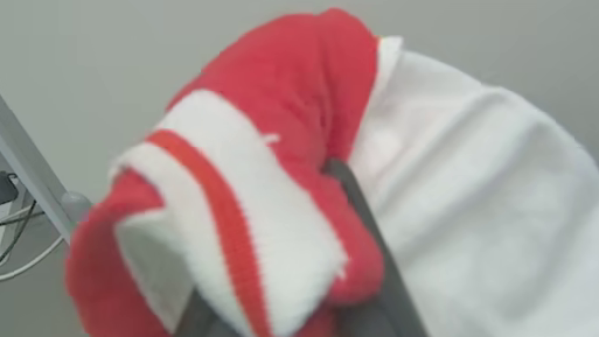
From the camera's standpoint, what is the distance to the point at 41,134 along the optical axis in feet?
2.307

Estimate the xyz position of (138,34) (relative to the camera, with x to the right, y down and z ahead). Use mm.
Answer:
(-160, -134, 568)

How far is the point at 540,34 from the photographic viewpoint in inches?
18.66

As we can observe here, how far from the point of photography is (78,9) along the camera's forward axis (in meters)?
0.564

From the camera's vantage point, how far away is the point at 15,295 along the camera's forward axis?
1.026m

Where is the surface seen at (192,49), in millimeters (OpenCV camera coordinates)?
(-106, -118, 565)

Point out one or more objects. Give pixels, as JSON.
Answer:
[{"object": "garment", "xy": [500, 237]}]

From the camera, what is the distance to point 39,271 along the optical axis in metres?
1.053

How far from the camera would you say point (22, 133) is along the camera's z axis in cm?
73.6

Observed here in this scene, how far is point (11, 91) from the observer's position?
0.663 metres

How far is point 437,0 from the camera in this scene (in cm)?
47.4
